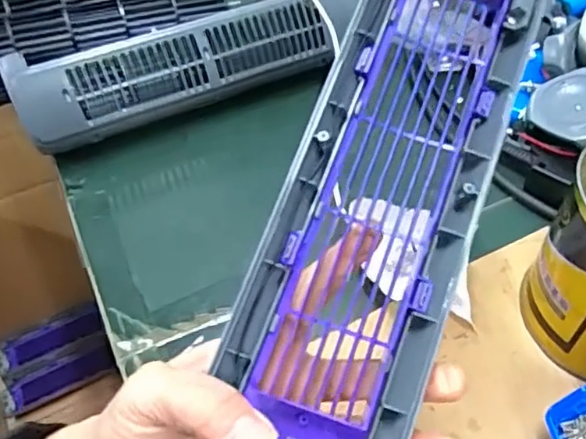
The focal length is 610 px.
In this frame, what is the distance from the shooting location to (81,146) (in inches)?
20.93

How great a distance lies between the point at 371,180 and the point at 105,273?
25.2cm

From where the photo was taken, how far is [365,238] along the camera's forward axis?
0.284 metres

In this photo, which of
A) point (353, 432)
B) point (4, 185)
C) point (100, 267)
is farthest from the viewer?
point (4, 185)

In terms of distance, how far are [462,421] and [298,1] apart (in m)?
0.377

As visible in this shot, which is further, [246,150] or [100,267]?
[246,150]

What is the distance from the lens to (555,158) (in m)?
0.479

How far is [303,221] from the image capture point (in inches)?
10.75

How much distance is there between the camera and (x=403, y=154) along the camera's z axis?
29.0cm

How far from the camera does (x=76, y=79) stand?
1.644ft

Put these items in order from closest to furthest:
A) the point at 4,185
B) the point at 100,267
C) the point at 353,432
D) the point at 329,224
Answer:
the point at 353,432 < the point at 329,224 < the point at 100,267 < the point at 4,185

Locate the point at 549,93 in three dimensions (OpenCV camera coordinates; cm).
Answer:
(21.7, -10.6, 49.6)

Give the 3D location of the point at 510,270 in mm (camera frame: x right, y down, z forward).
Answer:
(166, 39, 448)

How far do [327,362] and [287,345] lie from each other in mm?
20

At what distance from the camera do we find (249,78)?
1.816 ft

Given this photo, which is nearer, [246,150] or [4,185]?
[246,150]

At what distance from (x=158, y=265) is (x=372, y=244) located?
0.235 meters

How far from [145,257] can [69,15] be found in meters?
0.212

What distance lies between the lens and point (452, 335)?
40.9 cm

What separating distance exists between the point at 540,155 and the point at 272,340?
327 mm

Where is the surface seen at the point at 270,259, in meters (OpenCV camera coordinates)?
(-0.009, 0.017, 0.262)

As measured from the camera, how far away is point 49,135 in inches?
19.95
